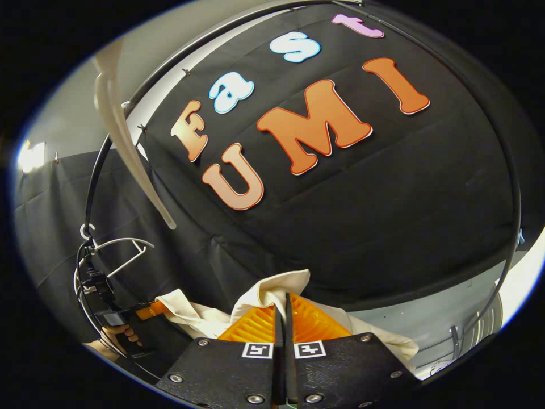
Prompt: Find the distance between the surface at (243,270) and the camera. [inches]
Response: 42.8 inches

Prompt: Find the distance between the surface at (374,267) and the camera. [inches]
Response: 32.1 inches

Prompt: Find the distance between the surface at (179,209) and the camera. [inches]
Response: 42.1 inches

Prompt: Find the distance between the surface at (188,253) and the camera. [inches]
Response: 38.0 inches

Prompt: Find the distance between the surface at (321,148) and the camera. [inches]
Response: 26.1 inches

Prompt: Find the distance between the surface at (172,138) and the camera. [inches]
Response: 38.2 inches

